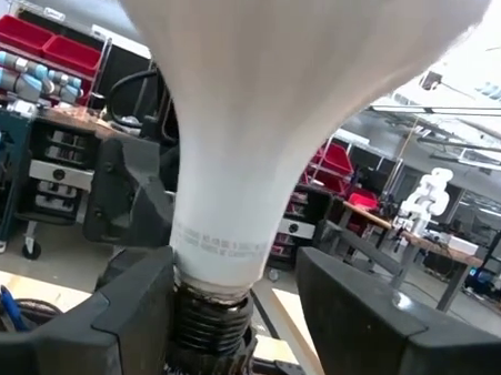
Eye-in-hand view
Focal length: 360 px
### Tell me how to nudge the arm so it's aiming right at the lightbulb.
0.006 m right and 0.056 m up in the gripper's own frame.

